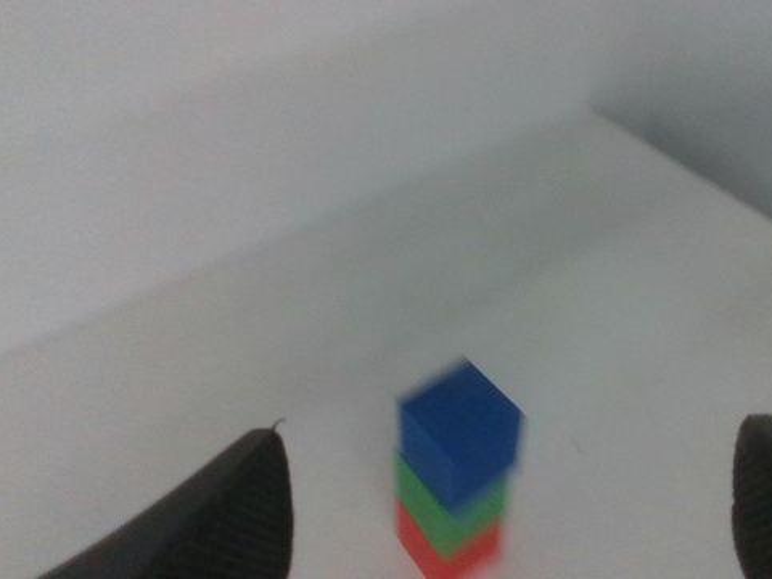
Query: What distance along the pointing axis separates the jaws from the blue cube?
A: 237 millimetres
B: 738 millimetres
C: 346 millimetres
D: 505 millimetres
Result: A
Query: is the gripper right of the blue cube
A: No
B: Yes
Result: B
